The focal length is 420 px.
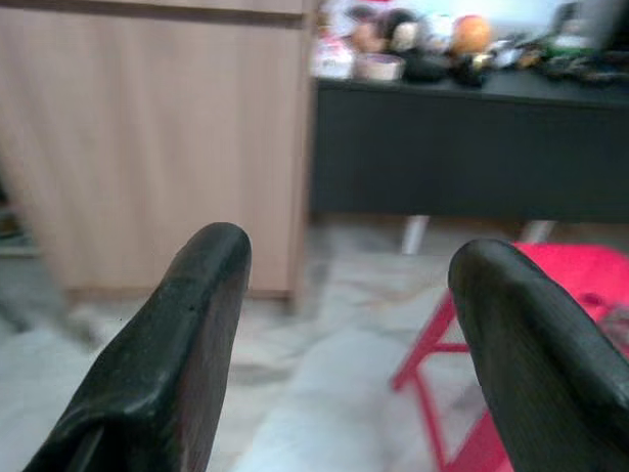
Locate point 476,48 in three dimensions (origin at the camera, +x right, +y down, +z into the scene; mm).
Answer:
(438, -507, 1119)

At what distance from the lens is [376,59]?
913mm

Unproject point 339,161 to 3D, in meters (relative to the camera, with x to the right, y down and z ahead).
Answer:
(0.058, -0.176, 0.982)

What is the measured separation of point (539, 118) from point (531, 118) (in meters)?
0.019

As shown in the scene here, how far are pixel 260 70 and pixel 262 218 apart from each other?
304mm

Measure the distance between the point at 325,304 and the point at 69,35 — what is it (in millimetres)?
790

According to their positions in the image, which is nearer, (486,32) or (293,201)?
(293,201)

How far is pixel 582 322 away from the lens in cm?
6.5

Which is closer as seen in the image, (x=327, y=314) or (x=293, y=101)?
(x=293, y=101)

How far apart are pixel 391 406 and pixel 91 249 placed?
0.728 metres

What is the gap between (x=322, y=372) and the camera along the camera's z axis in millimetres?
951

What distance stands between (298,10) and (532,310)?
2.208 feet

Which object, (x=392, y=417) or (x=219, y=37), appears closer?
(x=219, y=37)

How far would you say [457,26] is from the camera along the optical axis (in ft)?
3.708

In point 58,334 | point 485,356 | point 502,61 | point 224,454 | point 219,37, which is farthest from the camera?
point 502,61

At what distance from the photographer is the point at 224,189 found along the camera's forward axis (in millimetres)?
830

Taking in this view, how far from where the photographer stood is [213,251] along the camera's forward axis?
89mm

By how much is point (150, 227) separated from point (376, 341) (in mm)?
589

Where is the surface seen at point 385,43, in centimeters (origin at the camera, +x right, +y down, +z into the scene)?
(18.0, -48.9, 105.5)

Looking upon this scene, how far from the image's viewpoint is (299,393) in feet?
2.977

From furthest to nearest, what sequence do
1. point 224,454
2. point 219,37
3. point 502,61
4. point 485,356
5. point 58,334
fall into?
point 502,61
point 58,334
point 224,454
point 219,37
point 485,356

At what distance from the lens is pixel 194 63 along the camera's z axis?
0.675 metres

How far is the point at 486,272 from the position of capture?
89mm
